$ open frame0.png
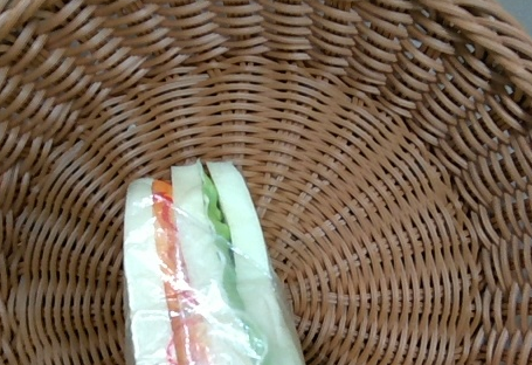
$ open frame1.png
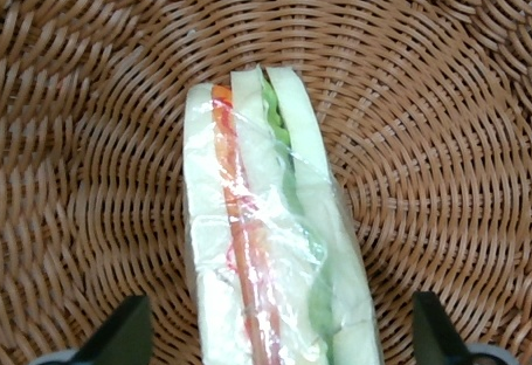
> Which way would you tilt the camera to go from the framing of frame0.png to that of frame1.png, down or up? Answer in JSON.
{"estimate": "down"}
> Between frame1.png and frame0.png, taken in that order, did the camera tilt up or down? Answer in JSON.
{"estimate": "up"}
